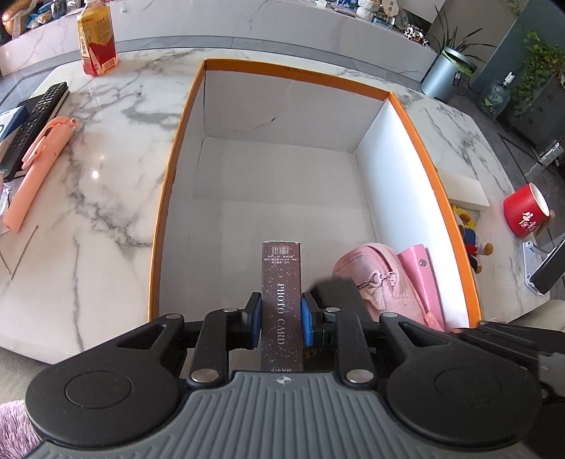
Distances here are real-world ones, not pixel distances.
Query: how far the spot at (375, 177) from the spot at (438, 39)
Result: ~82.6 inches
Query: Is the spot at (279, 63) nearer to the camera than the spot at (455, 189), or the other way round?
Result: The spot at (455, 189)
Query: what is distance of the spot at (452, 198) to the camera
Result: ~13.3 inches
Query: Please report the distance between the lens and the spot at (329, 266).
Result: ~10.6 inches
